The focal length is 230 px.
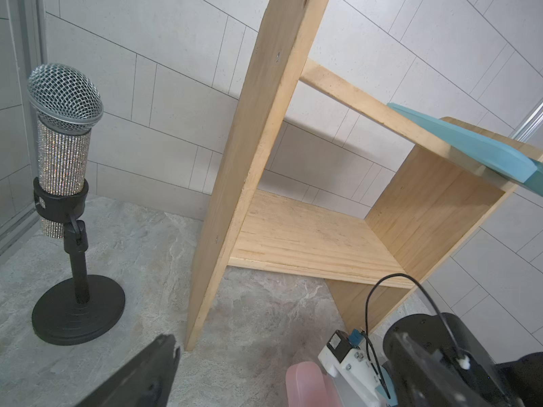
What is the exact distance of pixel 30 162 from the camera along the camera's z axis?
0.492 meters

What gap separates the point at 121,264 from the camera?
455 millimetres

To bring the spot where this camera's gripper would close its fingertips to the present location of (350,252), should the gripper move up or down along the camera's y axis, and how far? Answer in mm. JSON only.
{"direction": "down", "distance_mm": 32}

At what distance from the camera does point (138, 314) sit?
39.3 centimetres

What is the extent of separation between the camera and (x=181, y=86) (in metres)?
0.516

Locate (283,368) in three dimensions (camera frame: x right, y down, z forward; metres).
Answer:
(0.023, 0.284, 0.406)

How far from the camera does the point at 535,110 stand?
2.108 feet

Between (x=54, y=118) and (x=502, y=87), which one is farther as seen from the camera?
(x=502, y=87)

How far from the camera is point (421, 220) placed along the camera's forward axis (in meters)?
0.433

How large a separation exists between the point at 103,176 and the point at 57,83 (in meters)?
0.444

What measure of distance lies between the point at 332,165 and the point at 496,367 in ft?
1.754

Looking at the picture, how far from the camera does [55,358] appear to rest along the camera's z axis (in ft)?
1.029

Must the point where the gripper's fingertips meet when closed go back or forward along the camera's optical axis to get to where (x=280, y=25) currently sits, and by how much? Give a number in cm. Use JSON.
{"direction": "forward", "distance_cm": 13.6}

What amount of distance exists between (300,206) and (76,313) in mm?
402

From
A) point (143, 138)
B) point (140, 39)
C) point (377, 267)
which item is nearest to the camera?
point (377, 267)

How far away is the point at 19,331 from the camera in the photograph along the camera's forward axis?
0.324 m

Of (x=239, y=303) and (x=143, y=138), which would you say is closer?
(x=239, y=303)

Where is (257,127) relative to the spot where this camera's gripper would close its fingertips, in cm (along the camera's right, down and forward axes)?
(-1.9, -12.5, 14.0)

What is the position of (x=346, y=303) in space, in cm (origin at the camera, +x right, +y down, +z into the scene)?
(19.0, 23.8, 55.5)

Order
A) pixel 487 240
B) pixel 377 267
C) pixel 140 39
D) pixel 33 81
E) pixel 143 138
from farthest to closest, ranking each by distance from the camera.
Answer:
pixel 487 240 → pixel 143 138 → pixel 140 39 → pixel 377 267 → pixel 33 81

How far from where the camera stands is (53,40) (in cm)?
45.8

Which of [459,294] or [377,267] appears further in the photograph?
[459,294]

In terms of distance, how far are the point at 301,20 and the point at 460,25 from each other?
1.907 ft

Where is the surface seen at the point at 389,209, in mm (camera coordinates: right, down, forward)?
(271, 14, 507)

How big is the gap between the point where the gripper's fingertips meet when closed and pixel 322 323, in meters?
0.488

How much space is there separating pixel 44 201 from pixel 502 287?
1.030 m
